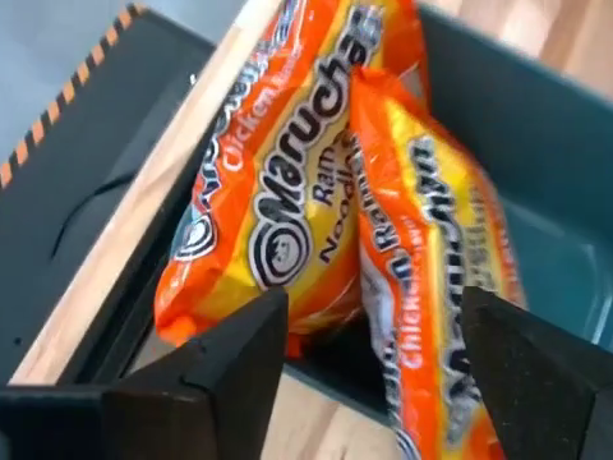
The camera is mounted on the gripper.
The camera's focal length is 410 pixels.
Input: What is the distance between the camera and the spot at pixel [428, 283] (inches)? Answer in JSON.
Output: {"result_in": 4.4}
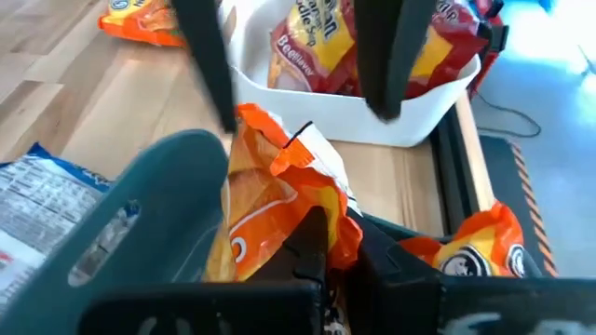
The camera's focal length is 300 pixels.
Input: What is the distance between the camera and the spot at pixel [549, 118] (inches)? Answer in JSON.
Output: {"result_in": 58.2}
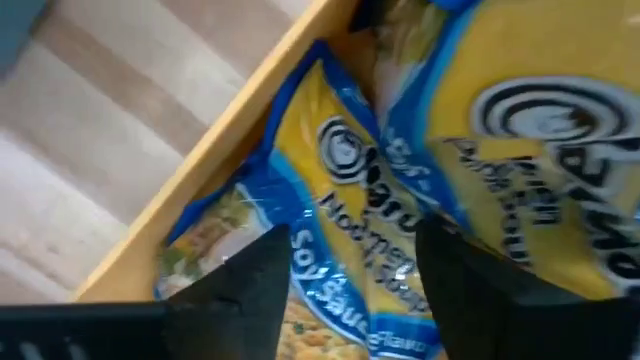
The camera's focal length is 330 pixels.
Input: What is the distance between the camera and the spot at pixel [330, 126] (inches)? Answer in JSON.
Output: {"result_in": 3.8}
